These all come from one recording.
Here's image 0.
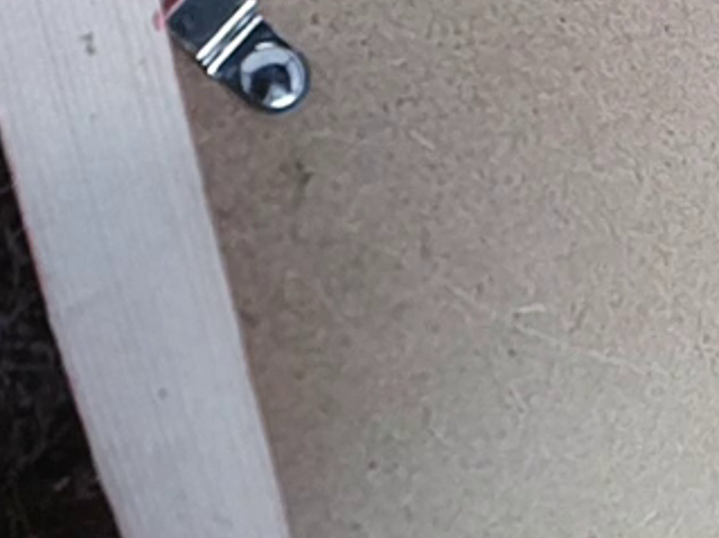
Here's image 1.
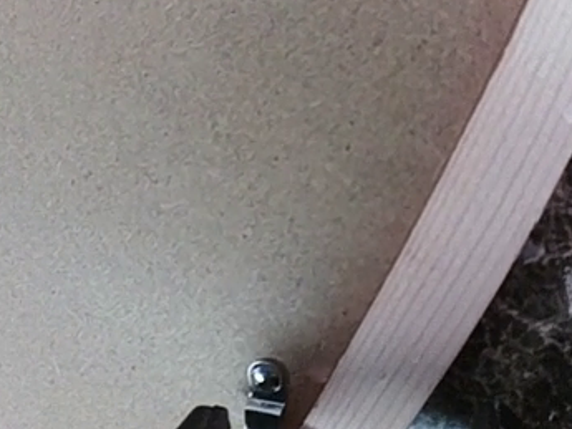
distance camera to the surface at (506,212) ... 3.1 in
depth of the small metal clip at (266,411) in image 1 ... 4.2 in
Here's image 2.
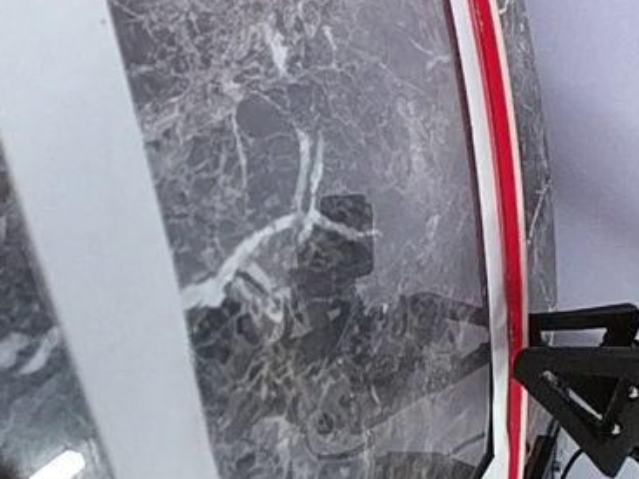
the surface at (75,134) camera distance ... 4.1 in
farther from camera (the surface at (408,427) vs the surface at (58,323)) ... the surface at (408,427)
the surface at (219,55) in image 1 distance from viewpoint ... 4.1 in
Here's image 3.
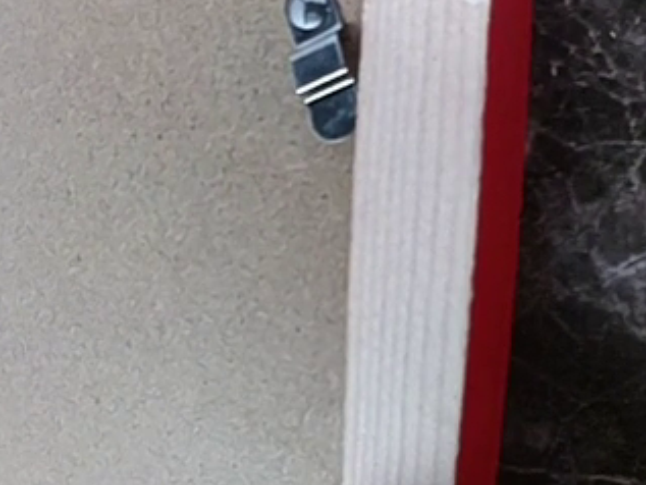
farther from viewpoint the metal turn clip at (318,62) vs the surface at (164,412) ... the surface at (164,412)
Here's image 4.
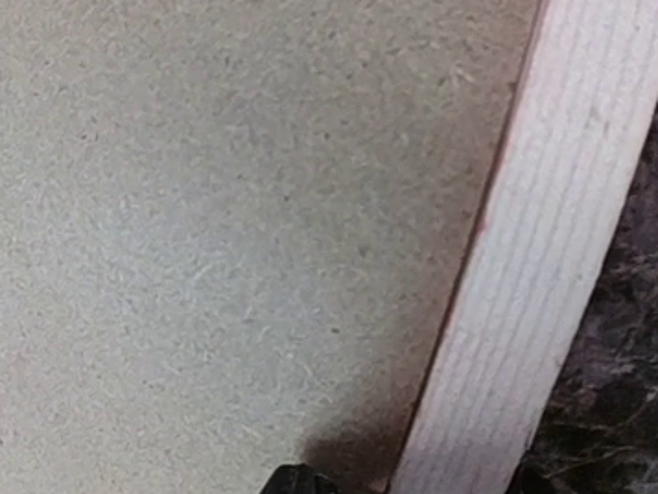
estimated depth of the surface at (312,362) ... 3.9 in
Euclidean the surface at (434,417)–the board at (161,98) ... 2.5 in
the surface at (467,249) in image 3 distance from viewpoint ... 3.1 in
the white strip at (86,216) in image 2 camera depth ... 4.2 in
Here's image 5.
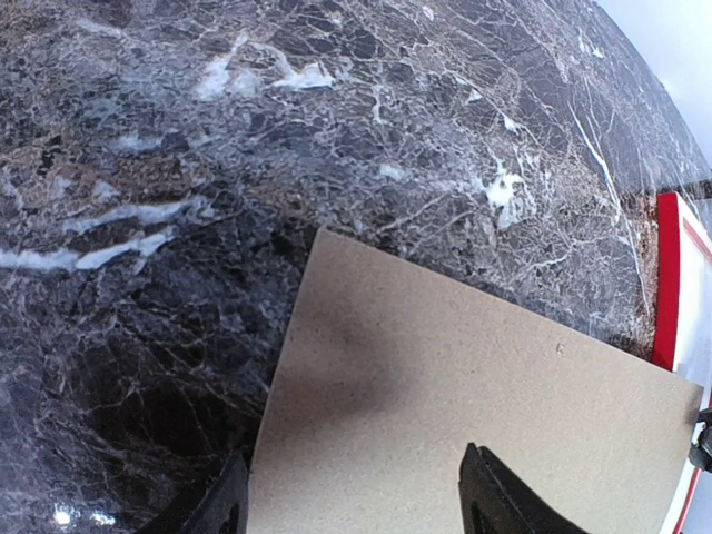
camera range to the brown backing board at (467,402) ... 5.0 in
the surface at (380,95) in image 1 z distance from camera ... 3.6 in
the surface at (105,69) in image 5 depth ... 3.3 in
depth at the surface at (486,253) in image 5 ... 5.5 in
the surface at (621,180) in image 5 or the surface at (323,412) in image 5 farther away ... the surface at (621,180) in image 5
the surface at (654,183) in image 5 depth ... 9.7 in
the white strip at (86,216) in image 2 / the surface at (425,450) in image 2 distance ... 8.0 in
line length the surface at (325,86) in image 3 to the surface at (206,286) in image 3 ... 1.6 in
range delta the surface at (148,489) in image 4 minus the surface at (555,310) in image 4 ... 1.8 in
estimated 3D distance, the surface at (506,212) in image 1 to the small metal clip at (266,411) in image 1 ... 2.4 in
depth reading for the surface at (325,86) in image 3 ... 3.8 in
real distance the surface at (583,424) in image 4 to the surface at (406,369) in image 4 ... 1.3 in
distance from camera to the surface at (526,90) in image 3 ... 3.3 in
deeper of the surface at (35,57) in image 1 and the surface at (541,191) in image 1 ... the surface at (35,57) in image 1
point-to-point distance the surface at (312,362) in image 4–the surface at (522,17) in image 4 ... 2.4 in
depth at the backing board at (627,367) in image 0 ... 4.0 in
